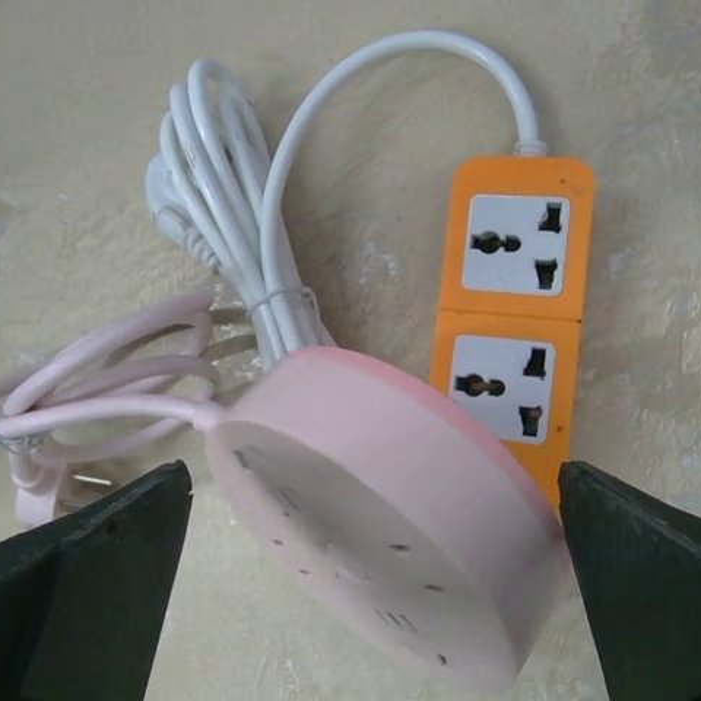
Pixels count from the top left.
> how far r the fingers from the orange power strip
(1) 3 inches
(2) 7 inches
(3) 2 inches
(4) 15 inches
1
